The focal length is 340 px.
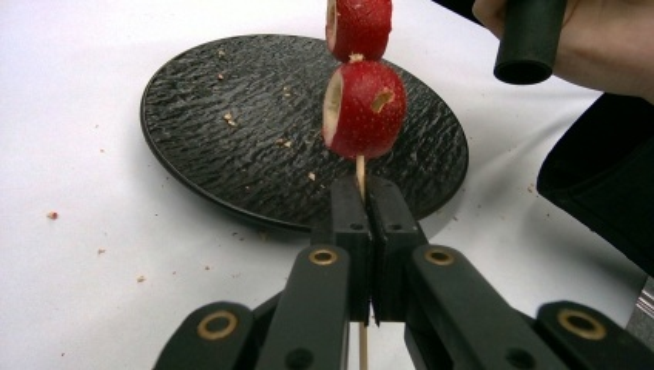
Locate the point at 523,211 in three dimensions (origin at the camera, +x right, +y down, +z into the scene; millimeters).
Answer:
(130, 18, 221)

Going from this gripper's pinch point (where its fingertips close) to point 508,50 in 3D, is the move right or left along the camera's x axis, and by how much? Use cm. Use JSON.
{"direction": "right", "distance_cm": 7.2}

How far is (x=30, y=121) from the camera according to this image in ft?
0.64

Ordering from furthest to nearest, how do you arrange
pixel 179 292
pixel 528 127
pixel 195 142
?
1. pixel 528 127
2. pixel 195 142
3. pixel 179 292

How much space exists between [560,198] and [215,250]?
184mm

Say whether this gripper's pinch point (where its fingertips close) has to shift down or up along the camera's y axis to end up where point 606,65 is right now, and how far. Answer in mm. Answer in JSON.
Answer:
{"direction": "up", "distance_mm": 58}

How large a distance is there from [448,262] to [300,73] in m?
0.23

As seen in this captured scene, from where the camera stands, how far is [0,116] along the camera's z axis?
7.62 inches

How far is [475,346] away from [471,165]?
0.22 meters

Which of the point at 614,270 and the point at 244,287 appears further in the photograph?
the point at 614,270

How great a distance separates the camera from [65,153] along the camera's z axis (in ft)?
0.60

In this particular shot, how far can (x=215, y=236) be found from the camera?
0.16m

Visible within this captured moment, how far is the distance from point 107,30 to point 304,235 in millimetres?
262

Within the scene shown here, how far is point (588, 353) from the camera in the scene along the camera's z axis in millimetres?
50

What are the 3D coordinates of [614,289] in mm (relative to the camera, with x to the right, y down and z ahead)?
(162, 59, 188)

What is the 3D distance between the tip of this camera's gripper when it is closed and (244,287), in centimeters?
7.0

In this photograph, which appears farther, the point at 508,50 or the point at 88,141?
the point at 88,141

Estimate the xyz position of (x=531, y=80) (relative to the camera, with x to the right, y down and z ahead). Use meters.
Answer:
(0.095, -0.049, 0.156)

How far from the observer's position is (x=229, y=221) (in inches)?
6.78

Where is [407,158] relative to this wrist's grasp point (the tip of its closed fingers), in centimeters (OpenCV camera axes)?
(4.3, -2.5, 10.3)

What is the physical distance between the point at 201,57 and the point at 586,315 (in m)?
0.26

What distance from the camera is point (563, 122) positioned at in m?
0.32

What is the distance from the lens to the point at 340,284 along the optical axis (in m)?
0.06

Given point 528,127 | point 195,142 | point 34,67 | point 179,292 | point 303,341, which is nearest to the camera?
point 303,341

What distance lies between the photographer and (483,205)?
0.22 metres

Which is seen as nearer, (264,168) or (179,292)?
(179,292)

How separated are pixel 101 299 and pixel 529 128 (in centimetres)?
33.7
